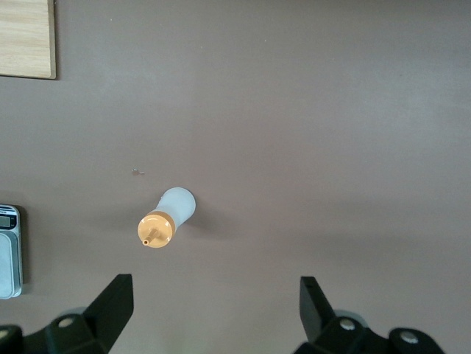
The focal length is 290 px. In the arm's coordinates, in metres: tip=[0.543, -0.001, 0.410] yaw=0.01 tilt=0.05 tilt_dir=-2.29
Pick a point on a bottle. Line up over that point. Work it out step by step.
Bottle: pixel (157, 226)
Going straight down, the gripper lands at: (236, 177)
Error right in the picture ≈ -0.115 m
Error up in the picture ≈ -0.051 m
Picture right, in the arm's axes = (cos(yaw), sin(yaw)) = (cos(0.01), sin(0.01)) = (1.000, 0.010)
Picture up, in the arm's axes = (-sin(yaw), cos(yaw)) = (-0.010, 1.000)
Move = error right * picture right + error up * picture up = -0.115 * (1.000, 0.010) + (-0.051) * (-0.010, 1.000) = (-0.114, -0.052) m
New position = tip + move = (0.543, -0.001) + (-0.114, -0.052) = (0.429, -0.053) m
Distance to move = sqrt((-0.114)^2 + (-0.052)^2) = 0.125 m
Lined up before moving (within 0.02 m)? 0.125 >= 0.02, so no
